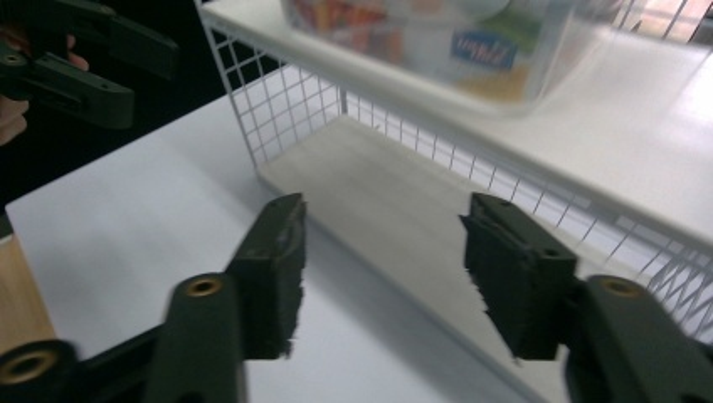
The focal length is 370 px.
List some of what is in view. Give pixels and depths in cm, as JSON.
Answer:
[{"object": "box", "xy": [438, 32], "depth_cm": 16.9}]

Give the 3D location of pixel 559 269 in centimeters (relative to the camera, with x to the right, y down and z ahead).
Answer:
(4.1, 1.4, 7.4)

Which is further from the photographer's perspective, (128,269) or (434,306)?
(128,269)

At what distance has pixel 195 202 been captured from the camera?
1.442 feet

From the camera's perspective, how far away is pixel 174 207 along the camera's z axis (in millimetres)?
436

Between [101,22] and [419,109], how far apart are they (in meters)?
0.205

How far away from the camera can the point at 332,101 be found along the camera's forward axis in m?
0.551

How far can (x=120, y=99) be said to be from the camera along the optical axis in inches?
7.29

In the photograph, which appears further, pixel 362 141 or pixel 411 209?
pixel 362 141

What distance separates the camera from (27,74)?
0.170m

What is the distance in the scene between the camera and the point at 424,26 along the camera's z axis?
17.2 cm

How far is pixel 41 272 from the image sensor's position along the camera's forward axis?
38.5cm

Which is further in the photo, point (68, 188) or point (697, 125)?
point (68, 188)

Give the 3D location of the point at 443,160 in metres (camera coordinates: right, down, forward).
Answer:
(0.107, -0.051, 0.444)

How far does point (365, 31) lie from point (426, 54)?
4.0 cm

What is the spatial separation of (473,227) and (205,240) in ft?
1.182

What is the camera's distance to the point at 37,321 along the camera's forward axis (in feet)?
1.162

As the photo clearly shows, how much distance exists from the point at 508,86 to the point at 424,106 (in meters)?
0.041
